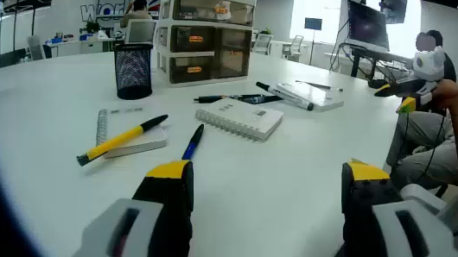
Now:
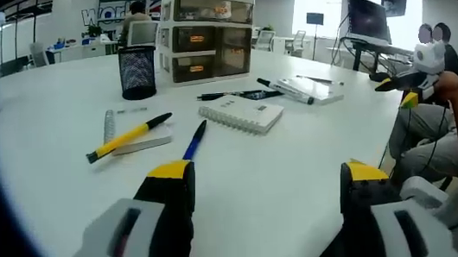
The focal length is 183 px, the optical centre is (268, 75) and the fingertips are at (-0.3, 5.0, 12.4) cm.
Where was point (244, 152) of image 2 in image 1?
[244, 158]
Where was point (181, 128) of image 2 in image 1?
[178, 131]
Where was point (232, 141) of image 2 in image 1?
[231, 146]
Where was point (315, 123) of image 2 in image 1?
[315, 129]
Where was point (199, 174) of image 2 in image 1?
[196, 176]
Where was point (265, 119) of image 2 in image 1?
[265, 125]
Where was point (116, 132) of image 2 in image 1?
[109, 133]
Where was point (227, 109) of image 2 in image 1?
[226, 113]
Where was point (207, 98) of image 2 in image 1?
[205, 101]
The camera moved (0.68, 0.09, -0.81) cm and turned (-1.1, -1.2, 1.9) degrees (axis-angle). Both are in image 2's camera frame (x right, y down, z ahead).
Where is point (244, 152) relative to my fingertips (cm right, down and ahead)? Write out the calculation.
Match in image 1: (244, 158)
Lens distortion: small
With the camera's turn undone = (244, 158) rotated by (1.1, 1.2, -1.9) degrees = (251, 154)
Disparity in x = 251 - 244 = 7 px, too small to triangulate
Depth by eye: about 19.4 cm
Right of the camera: about -2.6 cm
Down from the camera: about 8.7 cm
From the fingertips = (right, down, depth) - fingertips = (-2.6, 8.7, 19.4) - (-0.3, 5.0, 12.4) = (-2.3, 3.7, 7.0) cm
Between the fingers? no
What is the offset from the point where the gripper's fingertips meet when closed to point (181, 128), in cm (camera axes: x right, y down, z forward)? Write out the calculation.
Match in image 1: (178, 131)
Lens distortion: too large to triangulate
Depth by eye: about 22.5 cm
Right of the camera: about -11.9 cm
Down from the camera: about 7.3 cm
From the fingertips = (right, down, depth) - fingertips = (-11.9, 7.3, 22.5) - (-0.3, 5.0, 12.4) = (-11.6, 2.3, 10.1) cm
Between the fingers? no
